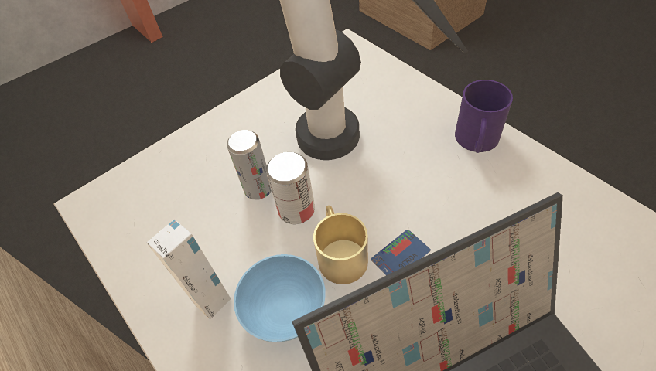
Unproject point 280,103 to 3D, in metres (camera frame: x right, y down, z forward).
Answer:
(-0.102, -0.177, 0.985)

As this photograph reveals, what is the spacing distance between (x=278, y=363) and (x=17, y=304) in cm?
44.1

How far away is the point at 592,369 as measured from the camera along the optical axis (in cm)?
60.9

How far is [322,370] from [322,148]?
433mm

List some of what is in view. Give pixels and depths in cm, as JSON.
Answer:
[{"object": "can", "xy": [249, 164], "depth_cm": 75.0}, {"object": "mug", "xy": [481, 119], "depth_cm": 79.6}, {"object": "box", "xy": [189, 267], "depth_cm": 59.6}]

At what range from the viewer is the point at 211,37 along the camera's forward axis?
261.9 centimetres

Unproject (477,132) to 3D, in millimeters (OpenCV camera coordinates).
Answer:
(268, -95, 823)

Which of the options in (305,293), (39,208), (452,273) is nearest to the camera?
(452,273)

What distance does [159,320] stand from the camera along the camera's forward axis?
0.71 m

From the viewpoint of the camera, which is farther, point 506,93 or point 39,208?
point 39,208

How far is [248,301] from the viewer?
2.277ft

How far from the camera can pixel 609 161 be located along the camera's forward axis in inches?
74.13

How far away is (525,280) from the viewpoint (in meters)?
0.59

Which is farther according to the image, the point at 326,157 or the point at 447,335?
the point at 326,157

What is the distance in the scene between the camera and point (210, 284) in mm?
654

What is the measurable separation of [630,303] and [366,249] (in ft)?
1.28

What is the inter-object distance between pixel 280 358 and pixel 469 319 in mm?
271

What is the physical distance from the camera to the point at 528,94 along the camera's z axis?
7.049 feet
